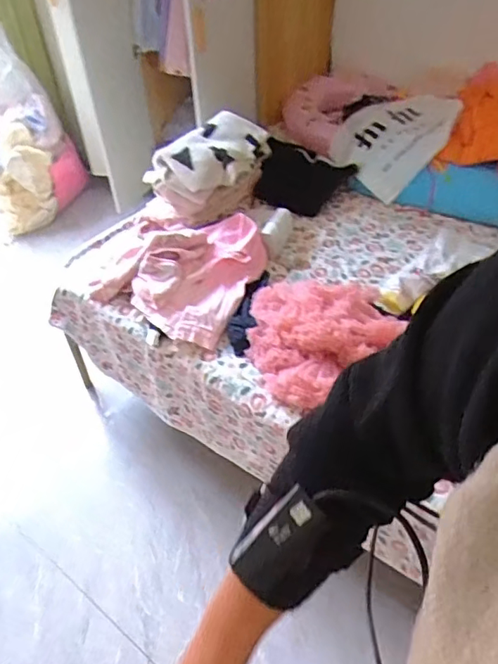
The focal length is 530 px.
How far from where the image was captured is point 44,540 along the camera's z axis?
1462 millimetres

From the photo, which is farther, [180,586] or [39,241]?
[39,241]

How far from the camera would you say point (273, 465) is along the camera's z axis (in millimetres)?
1232

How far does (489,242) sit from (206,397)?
97.1 cm

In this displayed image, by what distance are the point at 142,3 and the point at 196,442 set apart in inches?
65.95

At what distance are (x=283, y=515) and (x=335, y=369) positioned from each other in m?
0.759

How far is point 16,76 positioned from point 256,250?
152.5cm

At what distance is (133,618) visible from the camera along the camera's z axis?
4.371 ft

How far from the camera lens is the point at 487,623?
205 millimetres

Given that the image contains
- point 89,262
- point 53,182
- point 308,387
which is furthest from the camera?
point 53,182

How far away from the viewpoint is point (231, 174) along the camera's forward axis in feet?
5.040

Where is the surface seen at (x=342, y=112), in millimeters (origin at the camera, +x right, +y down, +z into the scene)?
(343, -800, 1947)

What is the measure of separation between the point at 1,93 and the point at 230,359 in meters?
1.805

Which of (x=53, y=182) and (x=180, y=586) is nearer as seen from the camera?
(x=180, y=586)

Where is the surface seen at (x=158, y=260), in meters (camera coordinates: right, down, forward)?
(-0.226, -0.178, 1.331)

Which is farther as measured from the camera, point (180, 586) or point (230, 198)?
point (230, 198)

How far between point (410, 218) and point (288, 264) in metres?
0.458

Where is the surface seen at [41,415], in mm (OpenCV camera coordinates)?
(-744, 299, 1916)

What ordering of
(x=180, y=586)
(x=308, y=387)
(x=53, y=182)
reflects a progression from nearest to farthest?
(x=308, y=387), (x=180, y=586), (x=53, y=182)

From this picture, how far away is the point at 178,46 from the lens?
173.1 cm

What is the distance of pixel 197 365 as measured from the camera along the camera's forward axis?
126.0cm

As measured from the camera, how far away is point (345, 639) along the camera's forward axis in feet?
3.676

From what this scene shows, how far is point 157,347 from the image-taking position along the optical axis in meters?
1.290
